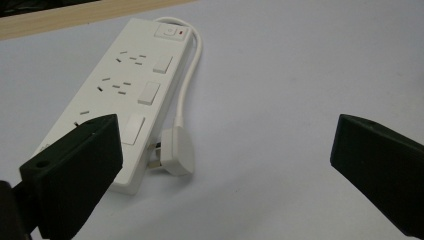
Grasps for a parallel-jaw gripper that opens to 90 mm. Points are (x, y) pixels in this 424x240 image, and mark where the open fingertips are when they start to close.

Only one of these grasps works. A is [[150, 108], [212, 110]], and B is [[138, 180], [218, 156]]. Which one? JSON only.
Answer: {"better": "B", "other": "misses"}

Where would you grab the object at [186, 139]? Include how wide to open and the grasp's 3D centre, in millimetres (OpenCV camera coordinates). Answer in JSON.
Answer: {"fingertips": [[143, 158], [212, 151]], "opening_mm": 62, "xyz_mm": [-30, 32, 198]}

